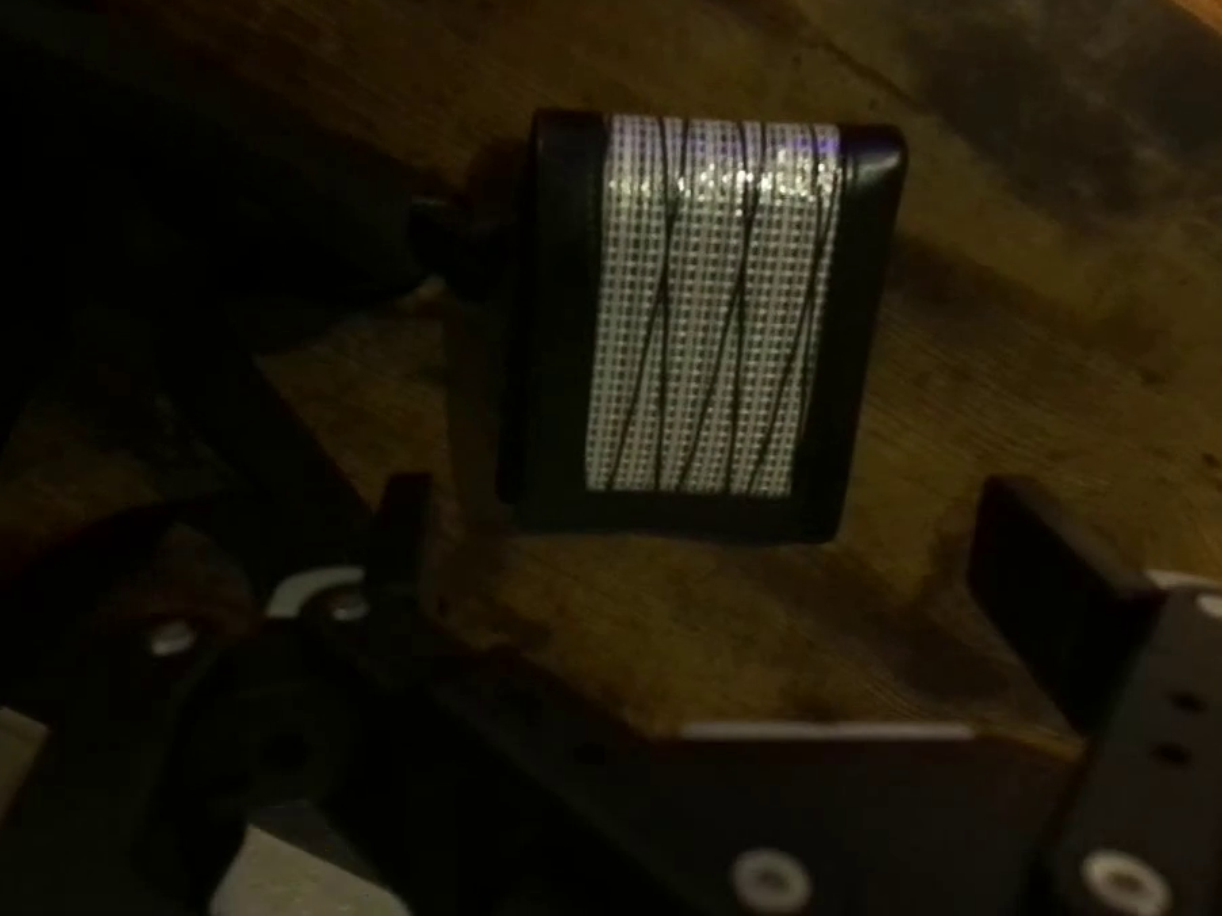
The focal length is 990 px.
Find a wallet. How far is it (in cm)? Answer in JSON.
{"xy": [703, 320], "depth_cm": 24.8}
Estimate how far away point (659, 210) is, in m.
0.24
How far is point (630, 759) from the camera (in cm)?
8.4
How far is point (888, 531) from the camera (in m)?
0.30
